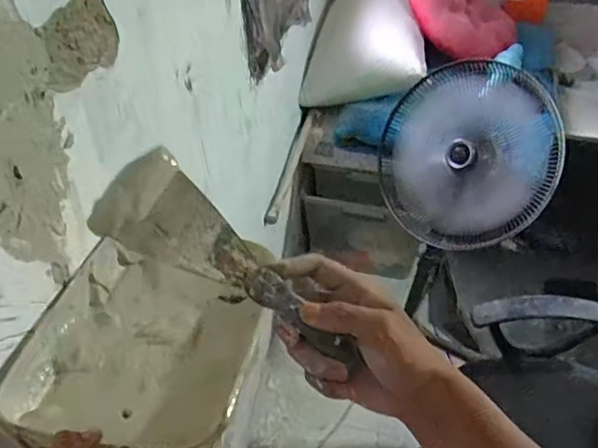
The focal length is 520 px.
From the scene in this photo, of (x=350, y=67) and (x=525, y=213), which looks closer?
(x=525, y=213)

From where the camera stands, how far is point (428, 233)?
1.342m

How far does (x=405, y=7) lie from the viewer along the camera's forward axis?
58.42 inches

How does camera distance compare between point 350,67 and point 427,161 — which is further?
point 350,67

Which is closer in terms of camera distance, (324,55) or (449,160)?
(449,160)

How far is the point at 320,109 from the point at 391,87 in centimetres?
22.0

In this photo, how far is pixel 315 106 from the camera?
147.5 centimetres

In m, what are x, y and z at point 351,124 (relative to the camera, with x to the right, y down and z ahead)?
(0.146, -0.275, 1.441)

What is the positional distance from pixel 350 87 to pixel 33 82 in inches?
42.32

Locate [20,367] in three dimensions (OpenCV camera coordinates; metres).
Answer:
(-0.242, 0.124, 0.451)

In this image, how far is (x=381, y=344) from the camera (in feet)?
1.182

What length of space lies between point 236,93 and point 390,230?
2.919 feet

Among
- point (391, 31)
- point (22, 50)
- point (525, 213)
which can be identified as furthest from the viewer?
point (391, 31)

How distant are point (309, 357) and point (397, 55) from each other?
1139 mm

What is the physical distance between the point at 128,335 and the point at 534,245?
5.323 ft

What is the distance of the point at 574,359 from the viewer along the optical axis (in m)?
1.093

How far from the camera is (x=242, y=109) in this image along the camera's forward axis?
3.266 feet

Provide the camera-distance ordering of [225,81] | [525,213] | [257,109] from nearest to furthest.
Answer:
[225,81]
[257,109]
[525,213]

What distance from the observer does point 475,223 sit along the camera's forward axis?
1.245 metres

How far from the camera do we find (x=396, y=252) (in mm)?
1722

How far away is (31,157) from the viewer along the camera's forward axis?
1.448ft

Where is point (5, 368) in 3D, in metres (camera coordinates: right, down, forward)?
(-0.247, 0.122, 0.438)

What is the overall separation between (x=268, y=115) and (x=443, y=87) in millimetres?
427
